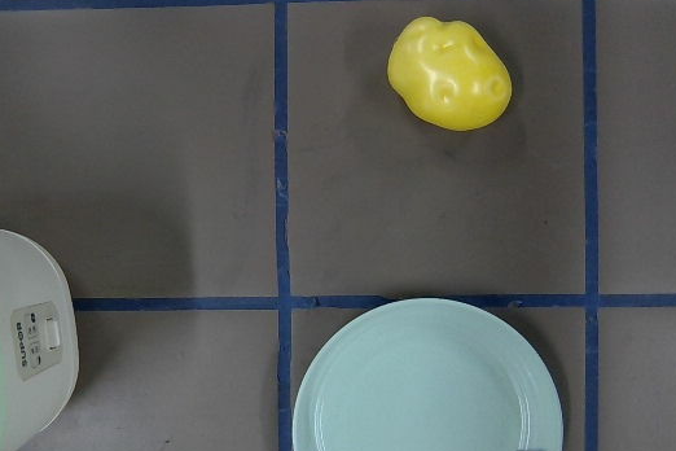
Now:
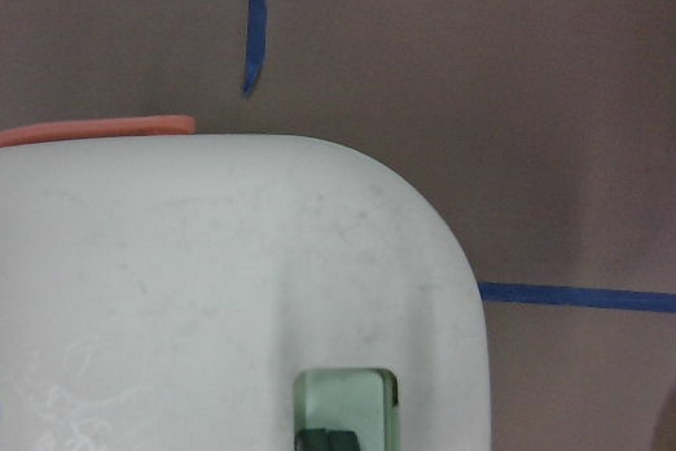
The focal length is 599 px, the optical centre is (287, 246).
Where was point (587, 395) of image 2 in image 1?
[214, 370]
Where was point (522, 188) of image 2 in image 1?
[157, 233]
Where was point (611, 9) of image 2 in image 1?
[201, 115]
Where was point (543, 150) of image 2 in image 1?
[168, 208]
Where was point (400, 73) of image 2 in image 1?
[72, 162]
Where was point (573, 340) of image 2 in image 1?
[200, 333]
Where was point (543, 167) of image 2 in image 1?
[169, 219]
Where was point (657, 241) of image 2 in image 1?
[246, 262]
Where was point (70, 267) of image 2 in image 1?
out of view
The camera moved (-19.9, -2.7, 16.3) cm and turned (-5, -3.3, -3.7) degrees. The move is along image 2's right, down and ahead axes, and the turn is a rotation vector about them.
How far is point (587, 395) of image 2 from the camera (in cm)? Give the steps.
Match in image 1: (214, 370)
Lens distortion: small
Corrected for the turn = (214, 370) rotated by (5, 3.3, 3.7) degrees = (244, 312)
Disparity in x = 244 - 587 = -343 px
Pixels from centre = 244 - 287 = -43 px
Depth = (focal length * move right - pixels from centre * move ahead) / disparity = (599 * (-19.9) - (-43) * 16.3) / (-343) = (-11920.1 - (-700.9)) / (-343) = -11219.2 / (-343) = 32.7 cm
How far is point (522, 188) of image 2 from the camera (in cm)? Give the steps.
Match in image 1: (157, 233)
Lens distortion: small
Corrected for the turn = (157, 233) rotated by (5, 3.3, 3.7) degrees = (195, 174)
Disparity in x = 195 - 522 = -327 px
Pixels from centre = 195 - 287 = -92 px
Depth = (focal length * move right - pixels from centre * move ahead) / disparity = (599 * (-19.9) - (-92) * 16.3) / (-327) = (-11920.1 - (-1499.6)) / (-327) = -10420.5 / (-327) = 31.9 cm
